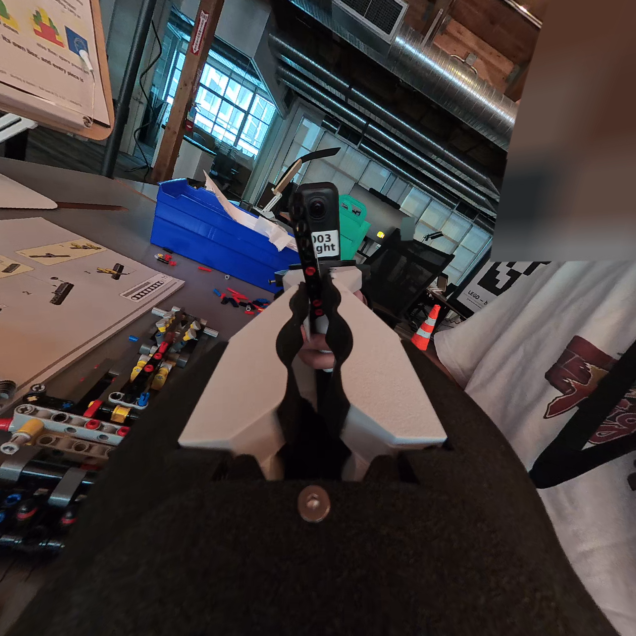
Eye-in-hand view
Along the viewing direction, how far away is the blue bin at pixel (213, 234)? Measure in mm. Return JSON.
=> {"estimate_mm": 473}
Is the open instruction booklet at pixel (69, 285) less than 200 millimeters out from the lens? Return JSON.
=> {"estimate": false}
distance camera the partly built chassis at pixel (69, 423)
Measure in mm. Return JSON.
=> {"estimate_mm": 151}
The white shirt at pixel (516, 361) is how far from the camera? Measure in mm. Return JSON.
=> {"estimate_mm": 313}
